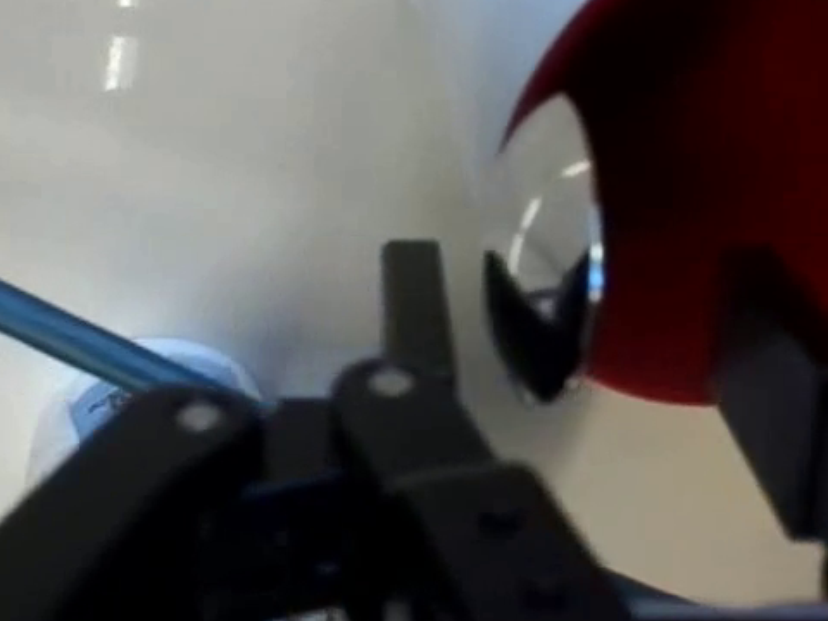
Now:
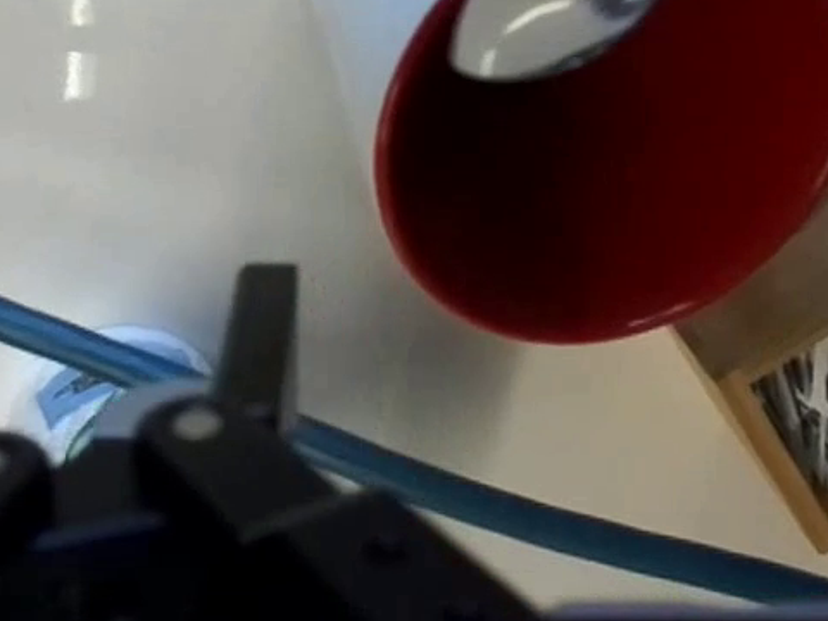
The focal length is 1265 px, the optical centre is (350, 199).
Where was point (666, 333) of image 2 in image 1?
hidden
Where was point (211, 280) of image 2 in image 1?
[267, 295]
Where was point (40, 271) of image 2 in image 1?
[83, 272]
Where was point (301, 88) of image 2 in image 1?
[383, 93]
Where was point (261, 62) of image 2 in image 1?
[343, 62]
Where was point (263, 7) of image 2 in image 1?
[350, 1]
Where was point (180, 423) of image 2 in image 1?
on the gripper
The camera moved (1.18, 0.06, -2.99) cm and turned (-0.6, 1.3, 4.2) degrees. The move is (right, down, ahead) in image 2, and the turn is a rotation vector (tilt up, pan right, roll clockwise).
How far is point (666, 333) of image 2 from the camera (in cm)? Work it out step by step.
Match in image 1: hidden, so can't triangulate
Estimated depth ≈ 40.4 cm
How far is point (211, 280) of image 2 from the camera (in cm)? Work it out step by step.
Match in image 1: (267, 295)
Lens distortion: small
Corrected for the turn = (267, 295) rotated by (0.6, -1.3, -4.2) degrees = (245, 289)
Disparity in x = 245 − 211 = 34 px
Pixels from centre = 245 − 350 = -105 px
Depth = (focal length × move right − pixels from centre × move ahead) ÷ disparity = (1265 × 1.18 − (-105) × (-2.99)) ÷ 34 = (1492.7 − 313.95) ÷ 34 = 1178.75 ÷ 34 = 34.7 cm
